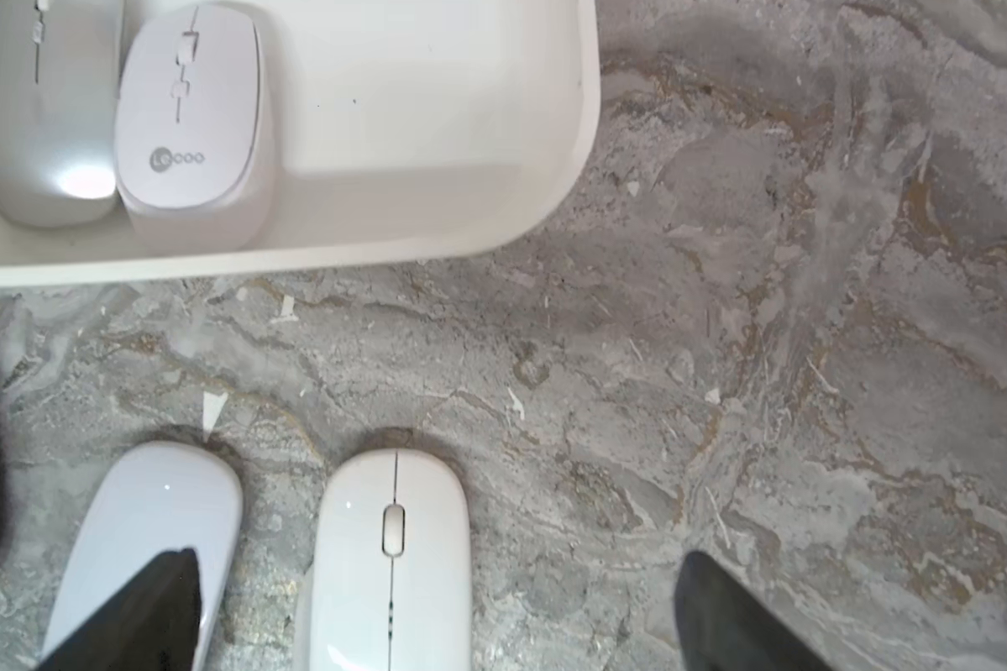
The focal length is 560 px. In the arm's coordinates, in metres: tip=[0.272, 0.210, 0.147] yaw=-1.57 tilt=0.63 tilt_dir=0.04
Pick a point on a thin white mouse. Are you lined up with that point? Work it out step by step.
Thin white mouse: at (159, 503)
Spot straight below the gripper: (449, 451)
Error right in the image ≈ -0.109 m
Error up in the image ≈ -0.017 m
Image right, in the arm's axes = (cos(yaw), sin(yaw)) = (cos(-1.57), sin(-1.57)) = (0.001, -1.000)
Image up, in the arm's axes = (-sin(yaw), cos(yaw)) = (1.000, 0.001)
Move = error right · image right + error up · image up = -0.109 · (0.001, -1.000) + (-0.017) · (1.000, 0.001) = (-0.017, 0.109) m
New position = tip + move = (0.272, 0.210) + (-0.017, 0.109) = (0.255, 0.319) m
Distance to move = √((-0.017)² + 0.109²) = 0.110 m
Lined up (within 0.02 m)? 0.110 ≥ 0.02, so no
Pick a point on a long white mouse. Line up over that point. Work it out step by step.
Long white mouse: at (392, 600)
Spot straight below the gripper: (449, 451)
Error right in the image ≈ -0.019 m
Error up in the image ≈ -0.044 m
Image right, in the arm's axes = (cos(yaw), sin(yaw)) = (cos(-1.57), sin(-1.57)) = (0.001, -1.000)
Image up, in the arm's axes = (-sin(yaw), cos(yaw)) = (1.000, 0.001)
Move = error right · image right + error up · image up = -0.019 · (0.001, -1.000) + (-0.044) · (1.000, 0.001) = (-0.044, 0.019) m
New position = tip + move = (0.272, 0.210) + (-0.044, 0.019) = (0.228, 0.229) m
Distance to move = √((-0.044)² + 0.019²) = 0.048 m
Lined up to begin with (within 0.02 m)? 0.048 ≥ 0.02, so no
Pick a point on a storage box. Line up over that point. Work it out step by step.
Storage box: at (404, 51)
Spot straight below the gripper: (449, 451)
Error right in the image ≈ -0.021 m
Error up in the image ≈ 0.160 m
Image right, in the arm's axes = (cos(yaw), sin(yaw)) = (cos(-1.57), sin(-1.57)) = (0.001, -1.000)
Image up, in the arm's axes = (-sin(yaw), cos(yaw)) = (1.000, 0.001)
Move = error right · image right + error up · image up = -0.021 · (0.001, -1.000) + 0.160 · (1.000, 0.001) = (0.160, 0.021) m
New position = tip + move = (0.272, 0.210) + (0.160, 0.021) = (0.432, 0.231) m
Distance to move = √(0.160² + 0.021²) = 0.161 m
Lined up to begin with (within 0.02 m)? 0.161 ≥ 0.02, so no
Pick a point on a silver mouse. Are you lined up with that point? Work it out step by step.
Silver mouse: at (45, 86)
Spot straight below the gripper: (449, 451)
Error right in the image ≈ -0.162 m
Error up in the image ≈ 0.133 m
Image right, in the arm's axes = (cos(yaw), sin(yaw)) = (cos(-1.57), sin(-1.57)) = (0.001, -1.000)
Image up, in the arm's axes = (-sin(yaw), cos(yaw)) = (1.000, 0.001)
Move = error right · image right + error up · image up = -0.162 · (0.001, -1.000) + 0.133 · (1.000, 0.001) = (0.133, 0.162) m
New position = tip + move = (0.272, 0.210) + (0.133, 0.162) = (0.405, 0.372) m
Distance to move = √(0.133² + 0.162²) = 0.210 m
Lined up (within 0.02 m)? 0.210 ≥ 0.02, so no
